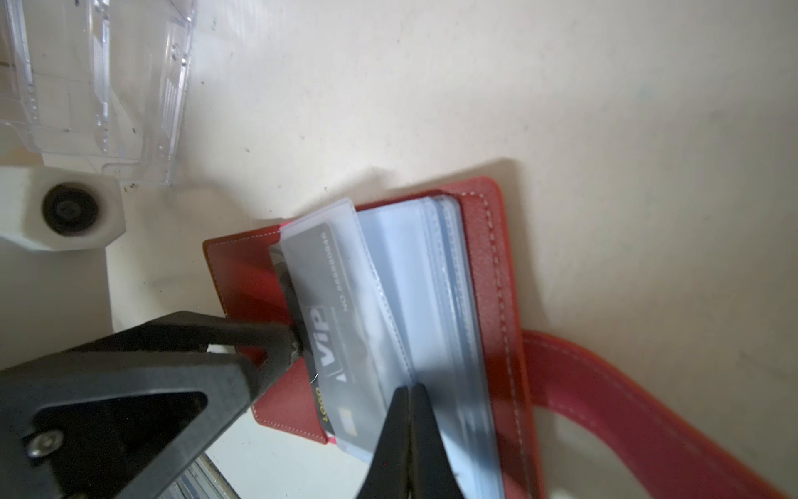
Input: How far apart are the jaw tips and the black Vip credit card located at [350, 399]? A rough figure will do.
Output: The straight-line distance between the gripper tips and the black Vip credit card located at [350, 399] is 0.03 m.
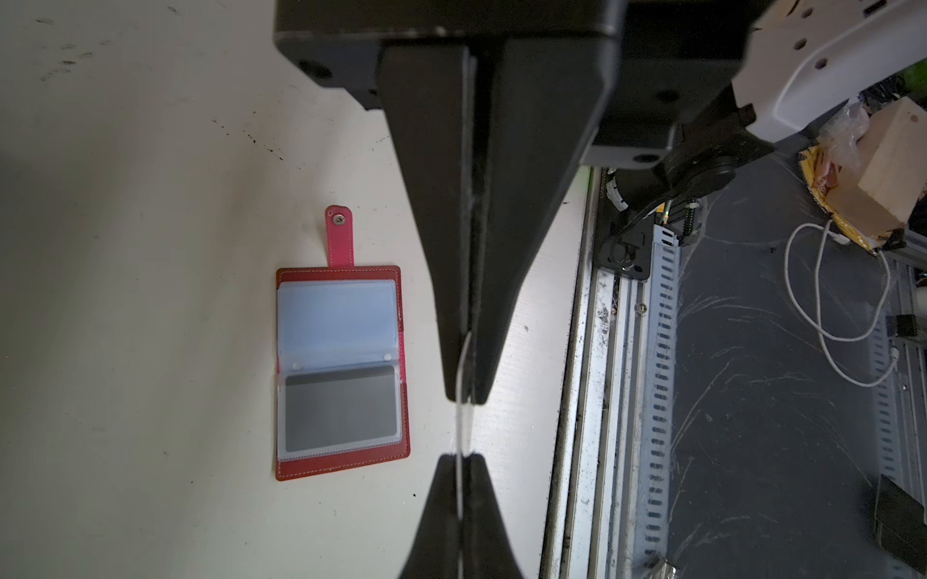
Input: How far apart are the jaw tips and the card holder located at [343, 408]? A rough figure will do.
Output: The straight-line distance between the gripper tips and the card holder located at [343, 408] is 0.21 m.
